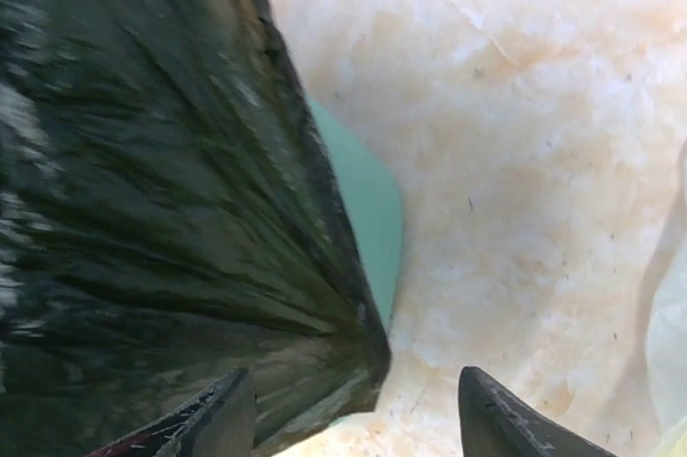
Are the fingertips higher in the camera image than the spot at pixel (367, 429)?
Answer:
yes
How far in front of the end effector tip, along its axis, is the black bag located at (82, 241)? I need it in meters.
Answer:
0.017 meters
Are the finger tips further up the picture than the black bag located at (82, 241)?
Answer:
no
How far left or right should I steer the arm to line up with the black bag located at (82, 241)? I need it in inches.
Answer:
2.5 inches left
